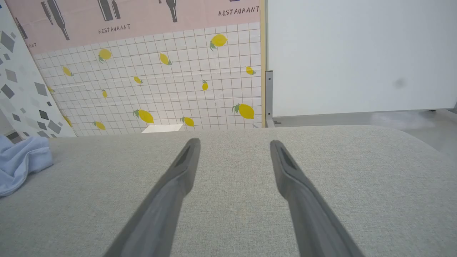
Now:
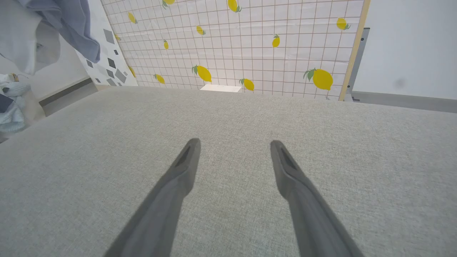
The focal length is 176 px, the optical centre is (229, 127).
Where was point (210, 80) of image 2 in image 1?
[152, 121]
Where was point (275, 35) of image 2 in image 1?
[203, 81]
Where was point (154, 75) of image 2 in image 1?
[93, 122]
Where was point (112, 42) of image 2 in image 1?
[44, 94]
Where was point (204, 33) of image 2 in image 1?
[141, 81]
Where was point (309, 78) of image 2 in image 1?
[236, 111]
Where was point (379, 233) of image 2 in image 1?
[242, 203]
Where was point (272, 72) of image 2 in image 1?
[206, 109]
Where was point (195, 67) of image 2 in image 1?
[137, 111]
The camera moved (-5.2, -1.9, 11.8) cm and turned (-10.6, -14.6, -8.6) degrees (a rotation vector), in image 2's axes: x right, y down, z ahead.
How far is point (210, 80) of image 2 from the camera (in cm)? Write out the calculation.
Same point in image 1: (152, 121)
Lens distortion: small
With the camera's turn undone = (152, 121) rotated by (10.6, 14.6, 8.6) degrees = (204, 82)
Shift in x = 204 − 210 = -6 px, too small to triangulate
Depth ≈ 99.5 cm
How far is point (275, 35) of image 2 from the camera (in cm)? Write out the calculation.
Same point in image 1: (203, 81)
Lens distortion: small
With the camera's turn undone = (203, 81) rotated by (10.6, 14.6, 8.6) degrees = (258, 44)
Shift in x = 258 − 275 = -17 px
Pixels from centre = 258 − 229 = 29 px
Depth = (focal length × move right − pixels from centre × move ahead) / shift = (176 × (-5.2) − 29 × 11.8) / (-17) = (-915.2 − 342.2) / (-17) = -1257.4 / (-17) = 74.0 cm
